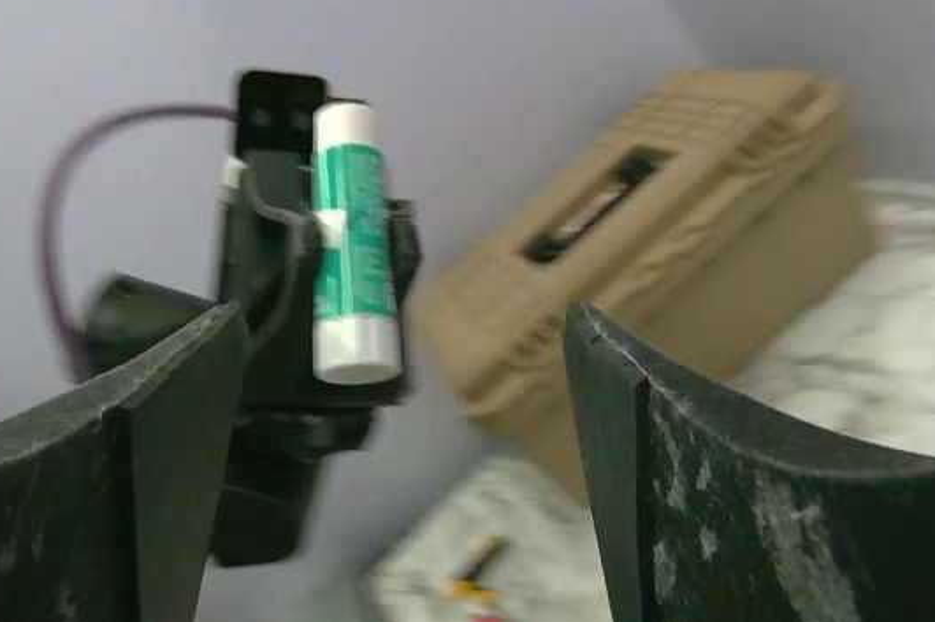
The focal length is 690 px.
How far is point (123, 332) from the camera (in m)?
0.30
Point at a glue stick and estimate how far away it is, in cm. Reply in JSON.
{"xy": [345, 241], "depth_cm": 17.1}
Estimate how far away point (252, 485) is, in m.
0.33
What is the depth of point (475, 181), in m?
0.81
